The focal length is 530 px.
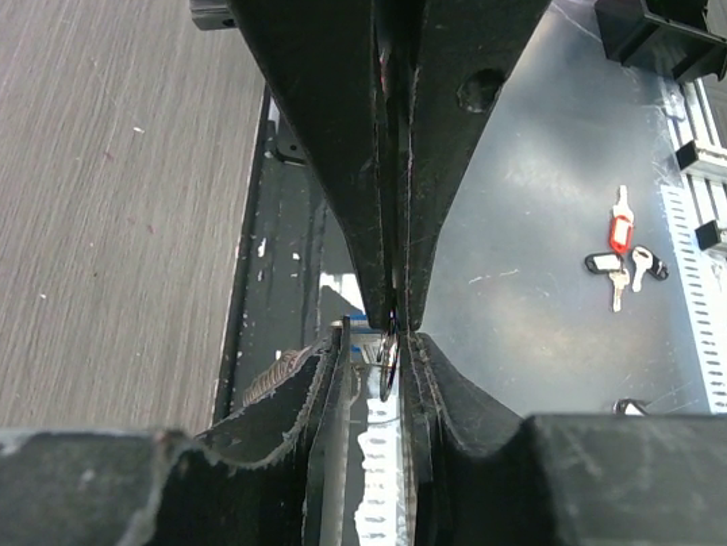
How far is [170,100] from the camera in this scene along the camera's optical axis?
46.7 cm

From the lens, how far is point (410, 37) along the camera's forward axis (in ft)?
0.27

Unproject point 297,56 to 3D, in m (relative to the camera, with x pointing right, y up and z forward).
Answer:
(-0.010, 0.033, 0.080)

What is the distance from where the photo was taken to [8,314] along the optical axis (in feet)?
1.21

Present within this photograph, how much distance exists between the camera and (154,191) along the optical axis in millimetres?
432

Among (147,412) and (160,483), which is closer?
(160,483)

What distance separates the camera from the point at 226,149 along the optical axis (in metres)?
0.47

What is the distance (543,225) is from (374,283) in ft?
1.47

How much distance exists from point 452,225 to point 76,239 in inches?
12.43

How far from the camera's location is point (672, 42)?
63.7cm

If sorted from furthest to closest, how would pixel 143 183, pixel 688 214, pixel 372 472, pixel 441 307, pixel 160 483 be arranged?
pixel 688 214 > pixel 441 307 > pixel 143 183 > pixel 372 472 > pixel 160 483

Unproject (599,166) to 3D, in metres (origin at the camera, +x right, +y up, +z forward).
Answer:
(0.270, 0.121, 0.593)

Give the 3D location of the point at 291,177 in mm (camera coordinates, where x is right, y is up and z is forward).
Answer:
(-64, 84, 473)

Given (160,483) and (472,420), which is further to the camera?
(472,420)

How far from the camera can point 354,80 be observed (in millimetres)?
85

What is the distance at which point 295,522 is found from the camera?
0.190 feet

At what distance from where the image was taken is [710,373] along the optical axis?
523mm

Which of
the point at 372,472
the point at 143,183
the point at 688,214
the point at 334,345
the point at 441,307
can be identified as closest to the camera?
the point at 334,345

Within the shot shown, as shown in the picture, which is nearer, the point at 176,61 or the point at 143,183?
the point at 143,183

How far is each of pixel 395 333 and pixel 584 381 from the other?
393 millimetres

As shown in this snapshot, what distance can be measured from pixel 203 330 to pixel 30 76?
255 mm

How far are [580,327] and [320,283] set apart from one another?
25.3cm

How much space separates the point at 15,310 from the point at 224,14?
0.33 meters
